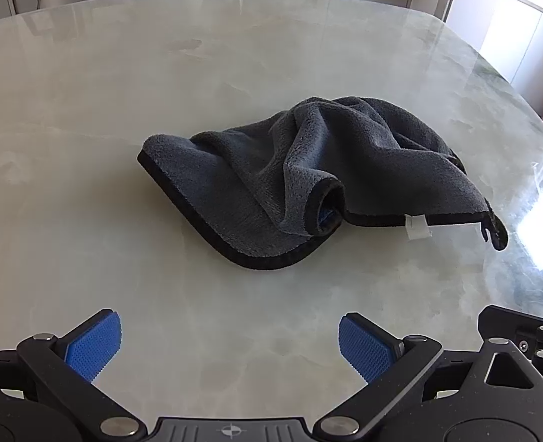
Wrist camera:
**quick check: the pale marble table located at (28, 131) or the point at (345, 38) closer to cam?**
pale marble table located at (28, 131)

**distance from camera to the dark grey towel located at (308, 171) (mm)? Number only.**
245

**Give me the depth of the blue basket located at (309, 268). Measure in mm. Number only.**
not found

